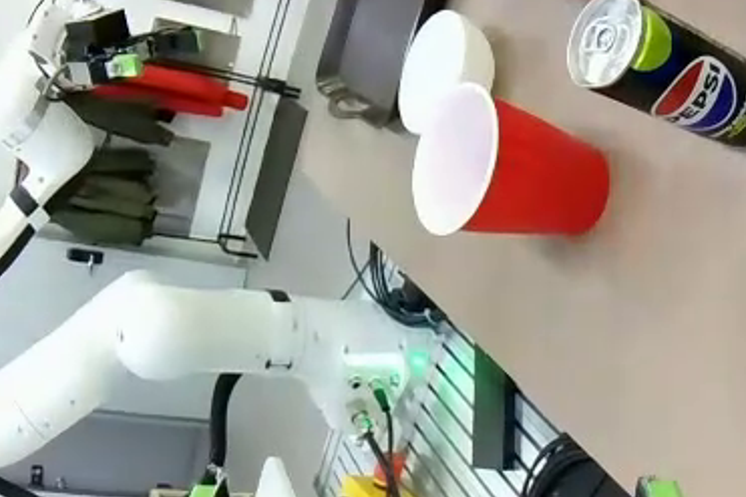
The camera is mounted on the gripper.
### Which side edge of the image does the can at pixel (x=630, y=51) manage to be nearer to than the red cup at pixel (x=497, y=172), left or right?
right

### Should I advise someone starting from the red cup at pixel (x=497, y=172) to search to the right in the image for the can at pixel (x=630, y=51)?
yes

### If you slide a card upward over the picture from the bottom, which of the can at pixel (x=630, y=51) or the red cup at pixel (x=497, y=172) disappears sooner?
the red cup

